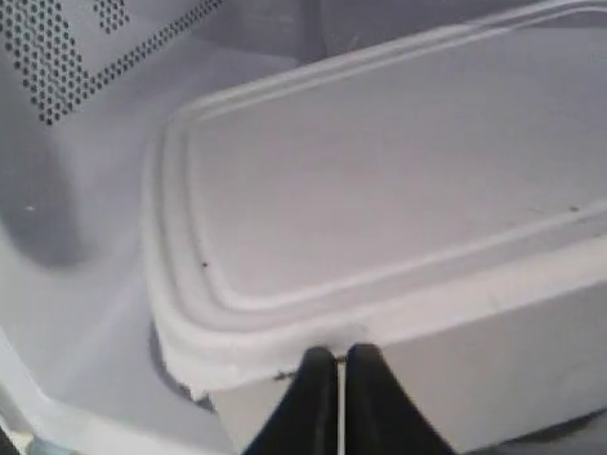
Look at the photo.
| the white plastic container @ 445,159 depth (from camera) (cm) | 17 |
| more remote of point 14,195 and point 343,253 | point 14,195 |
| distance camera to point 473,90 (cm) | 20 |
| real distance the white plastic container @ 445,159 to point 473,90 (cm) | 4 |
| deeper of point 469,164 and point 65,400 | point 65,400 |
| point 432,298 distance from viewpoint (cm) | 13 |
